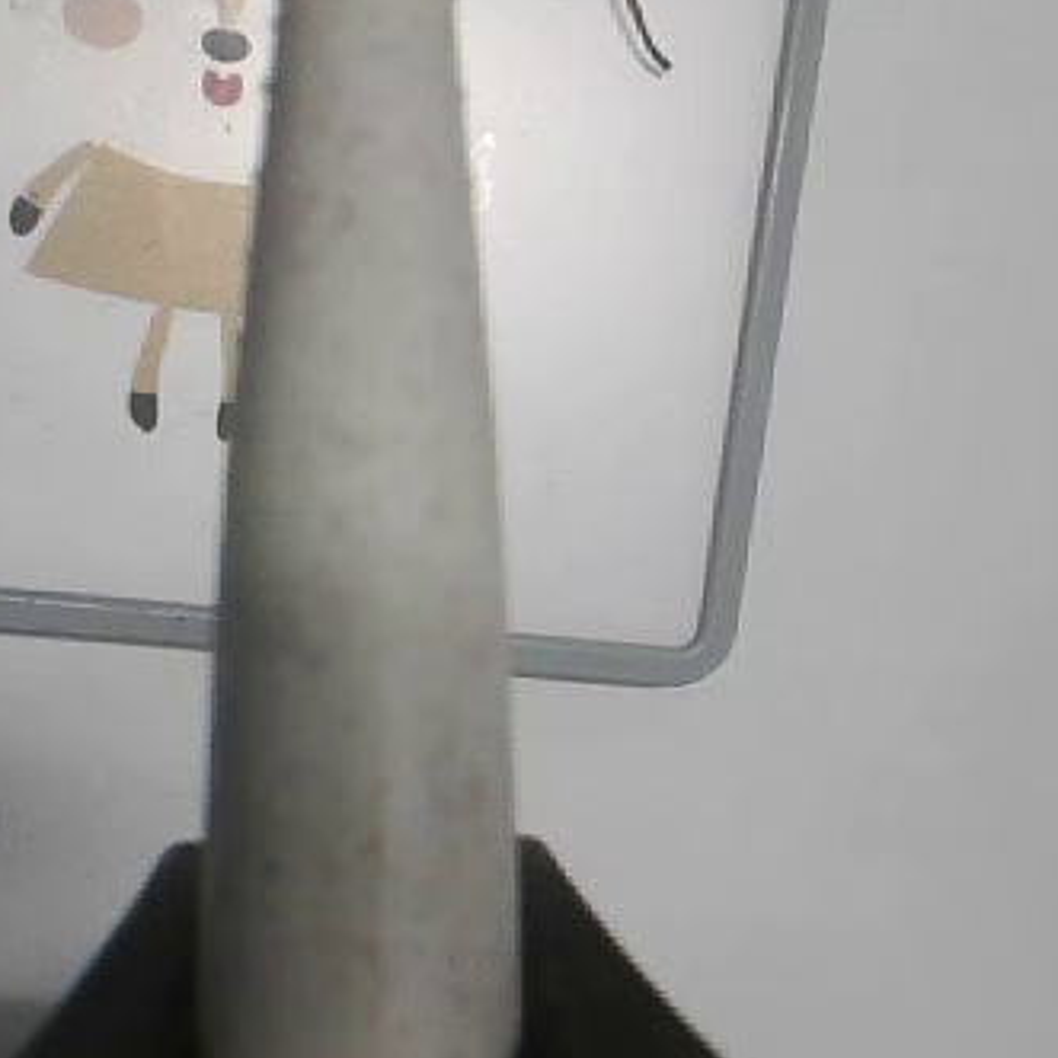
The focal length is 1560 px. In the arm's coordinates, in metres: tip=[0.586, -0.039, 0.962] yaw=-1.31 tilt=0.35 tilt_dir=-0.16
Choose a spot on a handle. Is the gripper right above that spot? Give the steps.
Handle: pixel (353, 637)
Where the gripper would land: (359, 970)
Offset right in the image ≈ -0.005 m
Offset up in the image ≈ 0.028 m
Image right, in the arm's axes = (cos(yaw), sin(yaw)) = (cos(-1.31), sin(-1.31)) = (0.258, -0.966)
Image up, in the arm's axes = (-sin(yaw), cos(yaw)) = (0.966, 0.258)
Move = offset right × image right + offset up × image up = -0.005 × (0.258, -0.966) + 0.028 × (0.966, 0.258) = (0.026, 0.012) m
New position = tip + move = (0.586, -0.039) + (0.026, 0.012) = (0.612, -0.027) m
Distance to move = √(0.026² + 0.012²) = 0.029 m
Lined up (within 0.02 m)? 0.029 ≥ 0.02, so no
